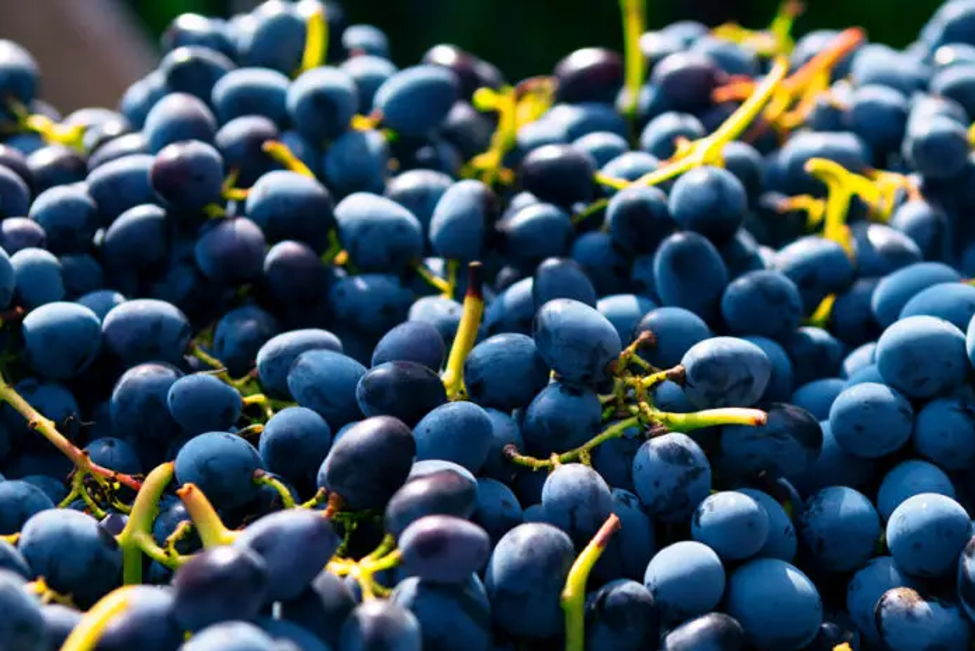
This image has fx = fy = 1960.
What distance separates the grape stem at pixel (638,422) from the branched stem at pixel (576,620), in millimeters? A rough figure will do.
Roughly 35 mm in a straight line.
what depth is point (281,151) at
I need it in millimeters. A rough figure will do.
Depth: 320 mm.
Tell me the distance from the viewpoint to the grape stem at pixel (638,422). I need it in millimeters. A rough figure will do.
It's about 282 mm away.
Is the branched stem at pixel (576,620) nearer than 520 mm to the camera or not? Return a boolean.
True
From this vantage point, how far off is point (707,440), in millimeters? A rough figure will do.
Around 287 mm.
